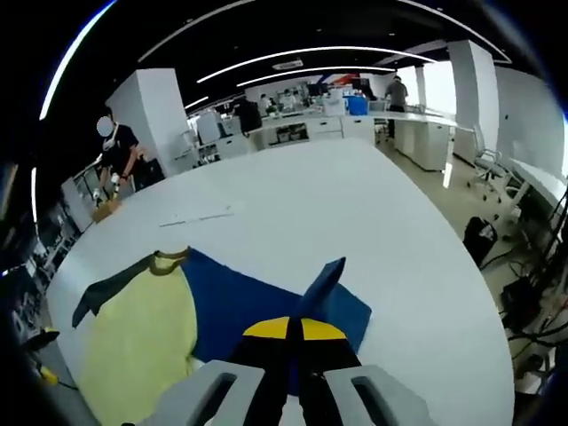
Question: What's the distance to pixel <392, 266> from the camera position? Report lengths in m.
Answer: ~0.218 m

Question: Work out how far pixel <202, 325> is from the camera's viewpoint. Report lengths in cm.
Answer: ~19.8 cm

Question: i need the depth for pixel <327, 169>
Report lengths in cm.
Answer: ~52.4 cm

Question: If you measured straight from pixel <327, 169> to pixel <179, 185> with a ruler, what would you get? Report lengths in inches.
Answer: ~27.2 in

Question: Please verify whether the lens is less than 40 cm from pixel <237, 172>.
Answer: no

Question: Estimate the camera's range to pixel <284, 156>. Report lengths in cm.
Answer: ~73.9 cm

